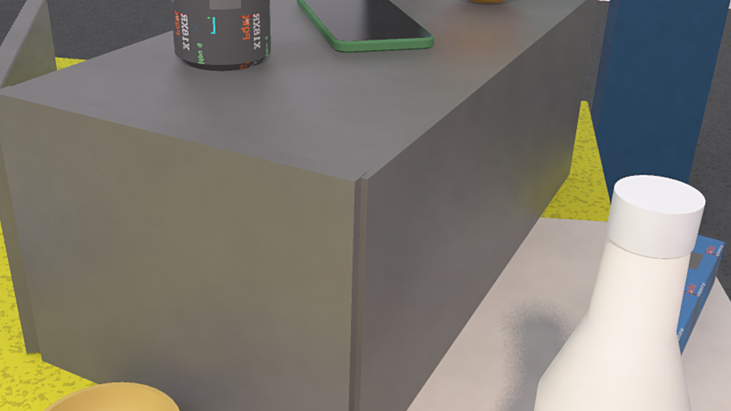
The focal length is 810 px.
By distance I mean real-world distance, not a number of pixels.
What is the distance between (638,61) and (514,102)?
166.6 cm

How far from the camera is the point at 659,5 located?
2.04 metres

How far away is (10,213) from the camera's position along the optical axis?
506mm

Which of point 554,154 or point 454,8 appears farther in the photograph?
point 554,154

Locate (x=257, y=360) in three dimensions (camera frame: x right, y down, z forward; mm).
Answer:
(-60, 86, 451)

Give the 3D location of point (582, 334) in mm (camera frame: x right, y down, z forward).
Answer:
(82, 49, 306)

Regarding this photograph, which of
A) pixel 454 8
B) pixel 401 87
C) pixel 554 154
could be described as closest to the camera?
pixel 401 87

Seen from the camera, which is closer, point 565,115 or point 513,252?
point 513,252

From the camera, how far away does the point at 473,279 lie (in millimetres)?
592

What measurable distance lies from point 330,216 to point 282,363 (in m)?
0.10

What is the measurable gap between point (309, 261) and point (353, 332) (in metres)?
0.04

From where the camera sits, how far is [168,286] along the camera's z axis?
0.46 metres

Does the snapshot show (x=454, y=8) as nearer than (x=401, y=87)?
No

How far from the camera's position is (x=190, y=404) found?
1.625 ft

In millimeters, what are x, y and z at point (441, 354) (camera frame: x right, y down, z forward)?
(53, 103, 563)

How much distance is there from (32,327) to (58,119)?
0.17 metres

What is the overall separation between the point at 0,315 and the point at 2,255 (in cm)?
9.2

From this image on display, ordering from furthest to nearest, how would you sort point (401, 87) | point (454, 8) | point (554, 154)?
point (554, 154) > point (454, 8) > point (401, 87)

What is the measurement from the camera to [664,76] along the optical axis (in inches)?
83.10

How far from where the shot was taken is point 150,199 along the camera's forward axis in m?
0.44

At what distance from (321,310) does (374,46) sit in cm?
21.9

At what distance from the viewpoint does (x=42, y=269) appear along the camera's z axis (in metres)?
0.51

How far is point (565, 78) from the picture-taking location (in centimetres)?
71.9
